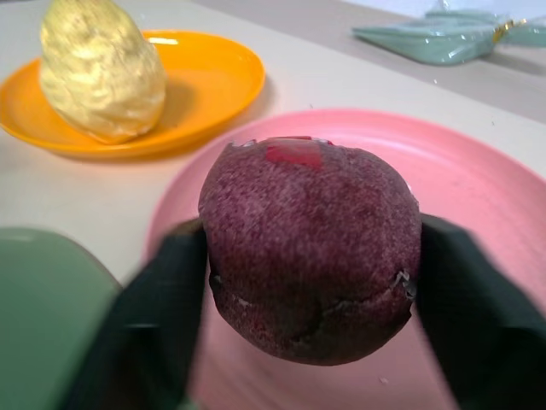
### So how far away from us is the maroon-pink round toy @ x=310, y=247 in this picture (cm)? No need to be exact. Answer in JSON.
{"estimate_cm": 7}

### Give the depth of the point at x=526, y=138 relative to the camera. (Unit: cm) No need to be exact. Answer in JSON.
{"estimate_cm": 24}

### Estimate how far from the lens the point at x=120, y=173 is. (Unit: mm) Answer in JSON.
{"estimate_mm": 210}

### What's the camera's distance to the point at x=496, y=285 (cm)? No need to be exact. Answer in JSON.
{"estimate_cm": 6}

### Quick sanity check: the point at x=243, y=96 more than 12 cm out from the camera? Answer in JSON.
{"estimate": true}

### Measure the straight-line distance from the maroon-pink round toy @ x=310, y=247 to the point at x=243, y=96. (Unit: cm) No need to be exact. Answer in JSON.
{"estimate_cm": 22}

